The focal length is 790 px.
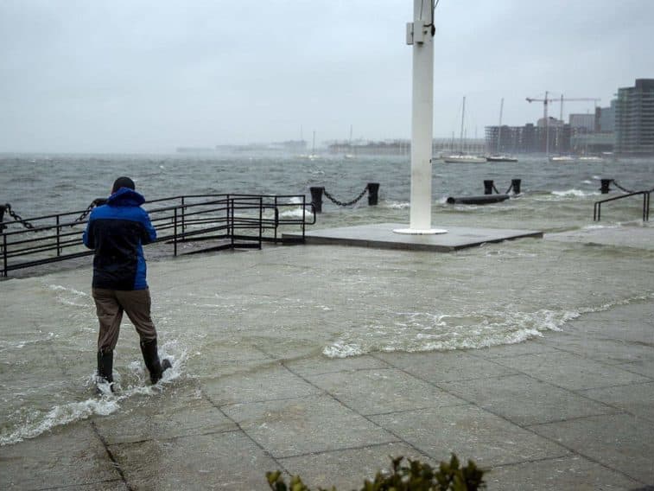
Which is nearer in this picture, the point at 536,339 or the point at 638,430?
the point at 638,430

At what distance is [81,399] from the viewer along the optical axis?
5.99m

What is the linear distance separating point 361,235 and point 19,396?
1146 cm

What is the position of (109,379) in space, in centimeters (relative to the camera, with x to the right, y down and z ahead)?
(-170, 104, 615)

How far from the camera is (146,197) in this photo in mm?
53530

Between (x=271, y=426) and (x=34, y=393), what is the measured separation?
211cm

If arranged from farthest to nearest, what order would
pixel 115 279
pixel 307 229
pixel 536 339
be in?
pixel 307 229 > pixel 536 339 > pixel 115 279

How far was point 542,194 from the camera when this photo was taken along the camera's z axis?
46771 mm

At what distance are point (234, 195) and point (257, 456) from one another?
12859 millimetres

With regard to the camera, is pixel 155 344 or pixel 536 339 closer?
pixel 155 344

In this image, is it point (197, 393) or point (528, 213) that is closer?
point (197, 393)

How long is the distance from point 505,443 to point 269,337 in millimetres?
3521

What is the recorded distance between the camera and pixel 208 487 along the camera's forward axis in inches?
169

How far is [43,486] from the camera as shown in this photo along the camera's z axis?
14.3 ft

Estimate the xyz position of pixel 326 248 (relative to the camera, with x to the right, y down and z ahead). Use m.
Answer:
(-0.02, 0.06, 16.02)

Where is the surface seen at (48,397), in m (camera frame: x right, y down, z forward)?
(-2.15, 1.17, 6.07)

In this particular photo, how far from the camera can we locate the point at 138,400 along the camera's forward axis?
5955 mm

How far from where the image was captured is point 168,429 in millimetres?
5281

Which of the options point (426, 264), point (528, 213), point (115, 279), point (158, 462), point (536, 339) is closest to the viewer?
point (158, 462)

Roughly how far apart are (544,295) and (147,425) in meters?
6.68

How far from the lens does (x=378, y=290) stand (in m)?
10.9

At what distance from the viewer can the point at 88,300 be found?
10.5 meters

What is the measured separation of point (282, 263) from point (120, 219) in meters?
8.04
